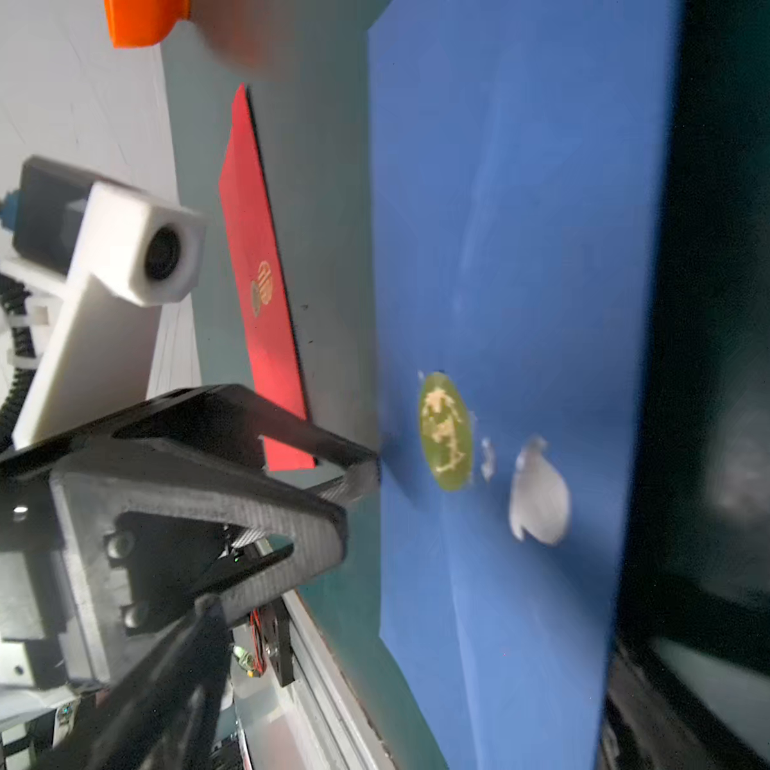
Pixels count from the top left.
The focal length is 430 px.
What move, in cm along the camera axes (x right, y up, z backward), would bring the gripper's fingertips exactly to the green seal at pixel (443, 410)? 1.7, 4.2, -3.6
